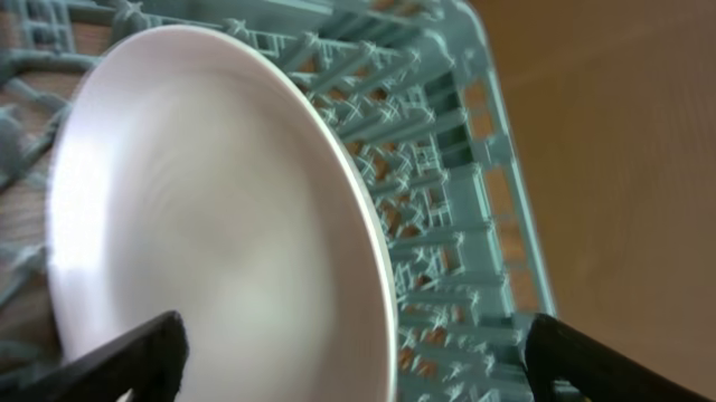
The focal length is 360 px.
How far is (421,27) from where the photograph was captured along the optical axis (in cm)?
34.6

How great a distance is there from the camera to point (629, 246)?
0.430 m

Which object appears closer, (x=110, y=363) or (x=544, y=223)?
(x=110, y=363)

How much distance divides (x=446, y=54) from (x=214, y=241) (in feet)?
1.025

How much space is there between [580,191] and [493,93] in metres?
0.207

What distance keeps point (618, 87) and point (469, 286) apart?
288mm

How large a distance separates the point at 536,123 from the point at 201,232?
0.468m

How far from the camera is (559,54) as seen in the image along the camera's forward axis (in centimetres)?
44.7

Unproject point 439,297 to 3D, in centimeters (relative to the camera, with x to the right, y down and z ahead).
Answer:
(8.5, 9.9, 36.5)

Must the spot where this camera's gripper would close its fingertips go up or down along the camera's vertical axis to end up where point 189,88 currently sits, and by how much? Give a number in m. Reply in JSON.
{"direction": "up", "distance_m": 0.073}

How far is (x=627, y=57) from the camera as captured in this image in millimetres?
400

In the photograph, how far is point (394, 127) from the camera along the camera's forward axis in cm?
35.8

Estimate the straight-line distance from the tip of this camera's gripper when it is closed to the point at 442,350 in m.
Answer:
0.304

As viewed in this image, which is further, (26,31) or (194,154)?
(26,31)

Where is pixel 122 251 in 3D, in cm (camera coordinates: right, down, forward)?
(-10.3, 2.3, 15.9)

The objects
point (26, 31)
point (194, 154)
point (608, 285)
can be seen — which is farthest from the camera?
point (608, 285)

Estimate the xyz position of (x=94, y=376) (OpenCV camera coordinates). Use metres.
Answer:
(-0.046, 0.031, 0.063)

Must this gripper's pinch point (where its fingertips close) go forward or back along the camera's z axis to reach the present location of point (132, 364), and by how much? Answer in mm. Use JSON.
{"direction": "back", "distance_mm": 22}

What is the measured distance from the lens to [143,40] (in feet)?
0.382

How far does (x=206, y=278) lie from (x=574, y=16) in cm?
49.5

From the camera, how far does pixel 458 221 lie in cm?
36.7

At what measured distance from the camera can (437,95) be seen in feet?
1.231

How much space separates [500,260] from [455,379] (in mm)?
127

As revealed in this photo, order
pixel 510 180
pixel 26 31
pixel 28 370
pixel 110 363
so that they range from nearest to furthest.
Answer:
pixel 110 363 < pixel 28 370 < pixel 26 31 < pixel 510 180

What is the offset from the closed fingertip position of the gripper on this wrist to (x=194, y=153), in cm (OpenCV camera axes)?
(-6.0, -5.2, 4.1)

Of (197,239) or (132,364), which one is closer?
(132,364)

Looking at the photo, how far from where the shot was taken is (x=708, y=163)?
36.8 cm
